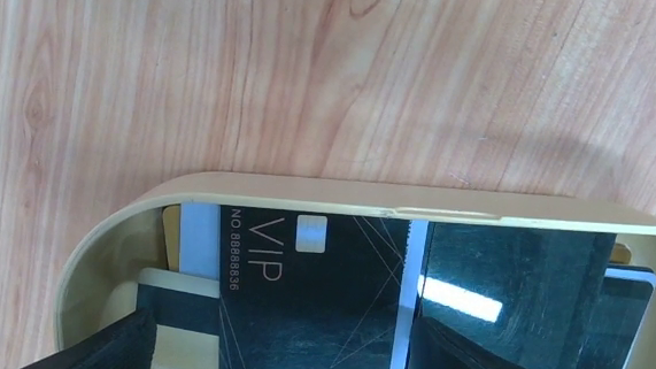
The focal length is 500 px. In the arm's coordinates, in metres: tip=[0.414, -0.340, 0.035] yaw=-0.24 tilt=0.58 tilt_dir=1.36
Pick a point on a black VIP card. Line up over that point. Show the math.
Black VIP card: at (310, 264)
Going straight down, the gripper lands at: (282, 318)
Error right in the image ≈ 0.008 m
Error up in the image ≈ 0.017 m
Image right, in the arm's axes = (cos(yaw), sin(yaw)) = (cos(-0.24), sin(-0.24)) = (0.971, -0.238)
Image up, in the arm's axes = (-sin(yaw), cos(yaw)) = (0.238, 0.971)
Move = error right × image right + error up × image up = 0.008 × (0.971, -0.238) + 0.017 × (0.238, 0.971) = (0.012, 0.015) m
Target = tip + move = (0.414, -0.340) + (0.012, 0.015) = (0.426, -0.325) m
Length of the move = √(0.012² + 0.015²) = 0.019 m
Lined up before the move (within 0.02 m)? 0.019 < 0.02, so yes
